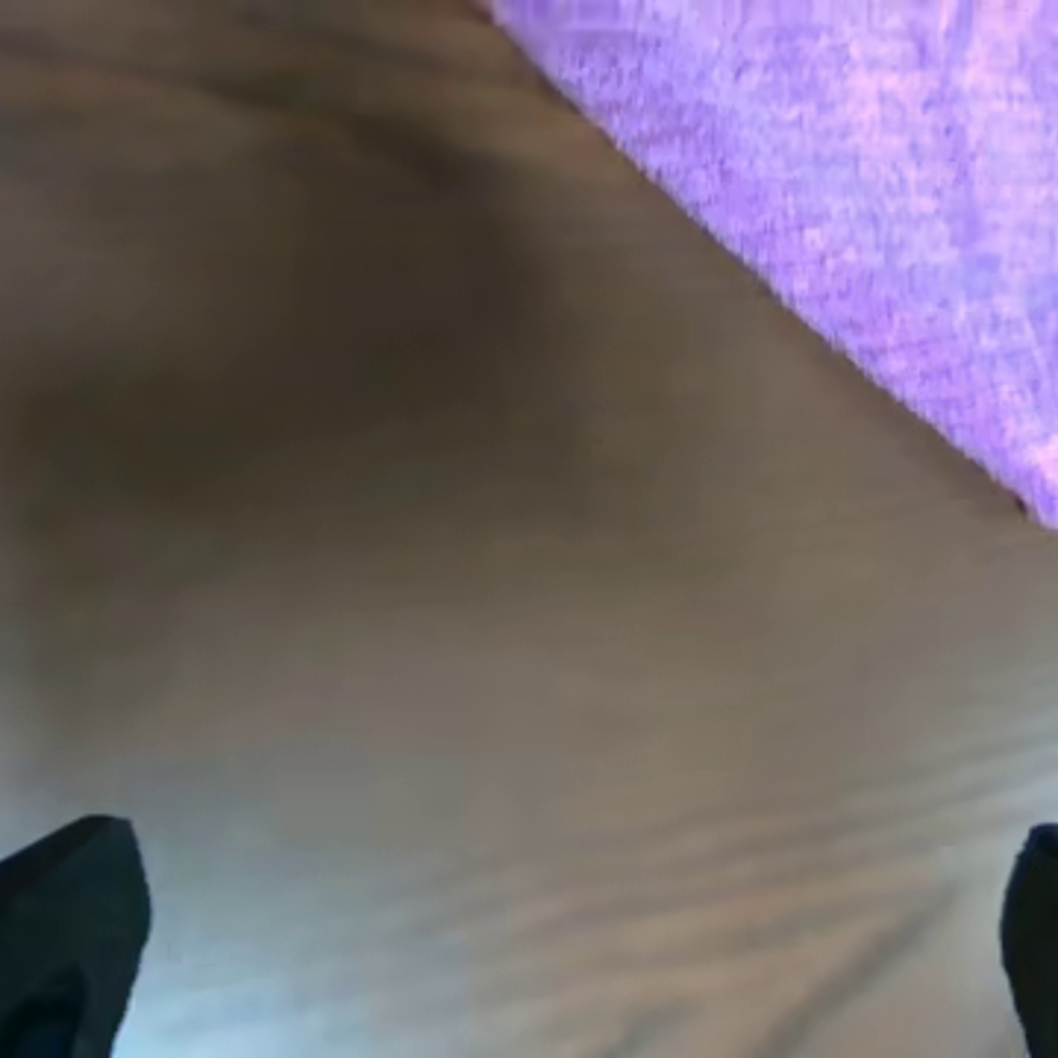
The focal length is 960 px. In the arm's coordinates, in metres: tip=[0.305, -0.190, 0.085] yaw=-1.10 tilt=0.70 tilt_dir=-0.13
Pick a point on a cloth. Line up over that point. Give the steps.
Cloth: pixel (980, 166)
Where the gripper would land: (342, 751)
Gap right in the image: about 0.158 m
Gap up in the image: about 0.146 m
Image right, in the arm's axes = (cos(yaw), sin(yaw)) = (cos(-1.10), sin(-1.10)) = (0.454, -0.891)
Image up, in the arm's axes = (-sin(yaw), cos(yaw)) = (0.891, 0.454)
Move = gap right * image right + gap up * image up = 0.158 * (0.454, -0.891) + 0.146 * (0.891, 0.454) = (0.202, -0.074) m
Target = tip + move = (0.305, -0.190) + (0.202, -0.074) = (0.507, -0.264) m
Length of the move = sqrt(0.202^2 + (-0.074)^2) = 0.215 m
Lined up before the move (within 0.02 m)? 0.215 >= 0.02, so no
